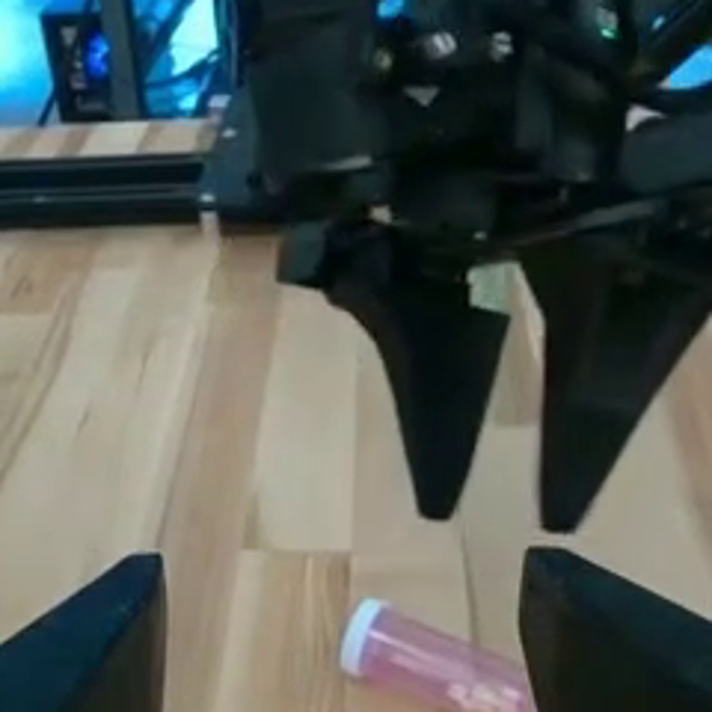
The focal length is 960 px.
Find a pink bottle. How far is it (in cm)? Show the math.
Pixel: (404, 657)
Edges: (424, 702), (454, 638)
Apparent size = √((454 - 424)² + (702 - 638)²) = 71 px
Actual size ≈ 2.4 cm
Depth = focal length × actual size / apparent size = 960 × 2.4 / 71 = 32.5 cm
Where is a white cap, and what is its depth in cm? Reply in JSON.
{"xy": [372, 606], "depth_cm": 32.9}
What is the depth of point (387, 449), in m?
0.43
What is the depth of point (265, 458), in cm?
43.2
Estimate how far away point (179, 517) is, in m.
0.41
